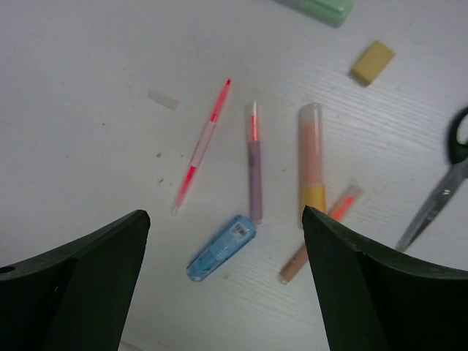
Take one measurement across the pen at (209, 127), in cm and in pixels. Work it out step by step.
Real span ≈ 14.6 cm
Edges: (174, 212), (230, 79)
Apparent span = sqrt((230 - 174)^2 + (212 - 79)^2) = 144 px
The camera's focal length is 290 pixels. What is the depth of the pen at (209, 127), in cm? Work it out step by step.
Distance from the camera = focal length * real span / apparent span = 290 * 14.6 / 144 = 29.4 cm
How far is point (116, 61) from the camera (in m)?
0.301
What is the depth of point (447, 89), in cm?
26.1
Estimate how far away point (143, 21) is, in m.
0.296
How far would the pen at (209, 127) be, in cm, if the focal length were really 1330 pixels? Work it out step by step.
Distance from the camera = focal length * real span / apparent span = 1330 * 14.6 / 144 = 134.8 cm
